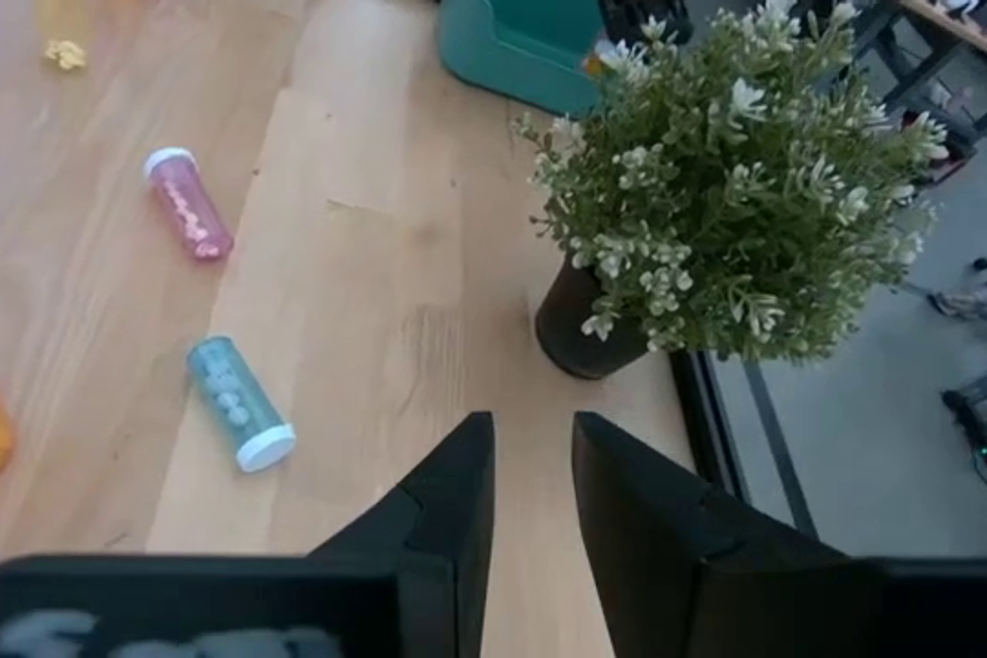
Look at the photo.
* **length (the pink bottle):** 6.4 cm
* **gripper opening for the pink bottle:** 2.3 cm
